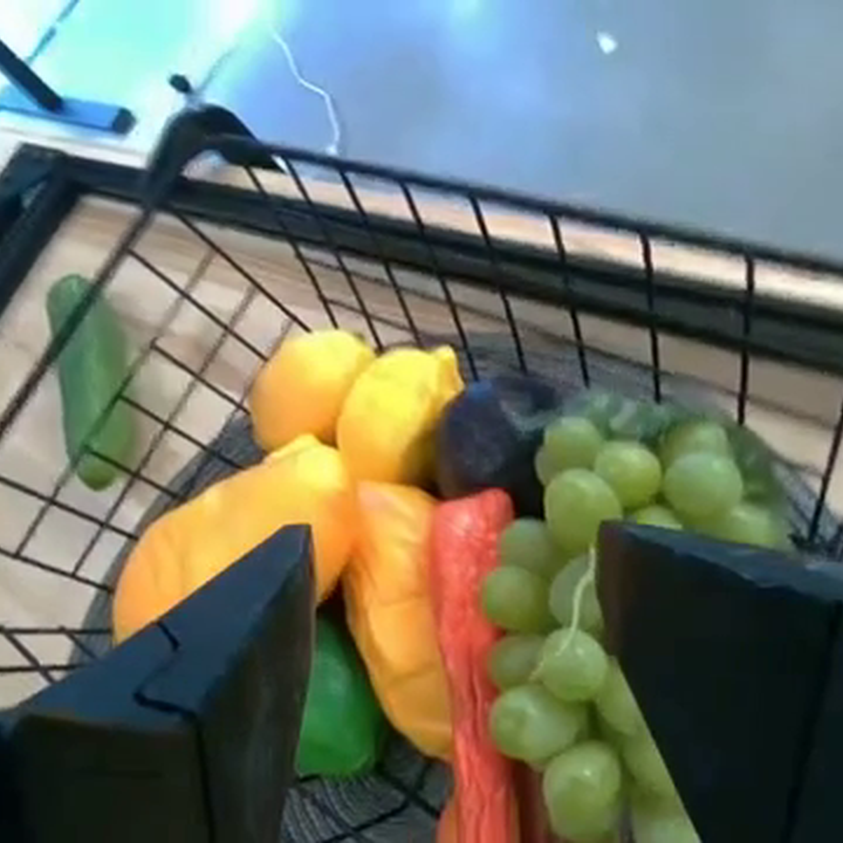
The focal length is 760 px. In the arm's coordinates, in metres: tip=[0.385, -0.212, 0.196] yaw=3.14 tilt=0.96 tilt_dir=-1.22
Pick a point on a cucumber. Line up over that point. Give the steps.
Cucumber: pixel (97, 352)
Where the gripper would land: (677, 731)
Offset right in the picture ≈ -0.284 m
Offset up in the picture ≈ 0.221 m
Picture right, in the arm's axes = (cos(yaw), sin(yaw)) = (cos(3.14), sin(3.14)) = (-1.000, 0.002)
Picture up, in the arm's axes = (-sin(yaw), cos(yaw)) = (-0.002, -1.000)
Move = offset right · picture right + offset up · picture up = -0.284 · (-1.000, 0.002) + 0.221 · (-0.002, -1.000) = (0.284, -0.222) m
Target = tip + move = (0.385, -0.212) + (0.284, -0.222) = (0.669, -0.434) m
Distance to move = √(0.284² + (-0.222)²) = 0.360 m
Lined up already (within 0.02 m)? 0.360 ≥ 0.02, so no
